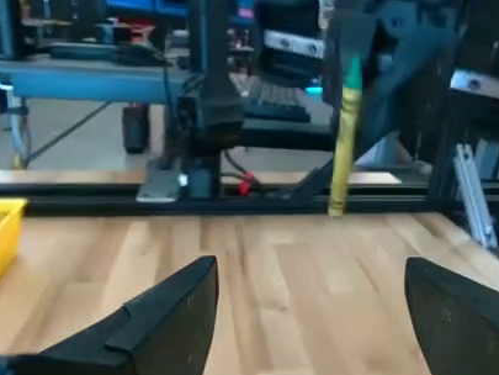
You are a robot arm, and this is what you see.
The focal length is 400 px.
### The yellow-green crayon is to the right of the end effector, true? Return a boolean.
true

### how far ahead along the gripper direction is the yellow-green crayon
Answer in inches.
It's 4.4 inches.

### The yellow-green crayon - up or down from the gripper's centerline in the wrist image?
Up, in the camera frame.

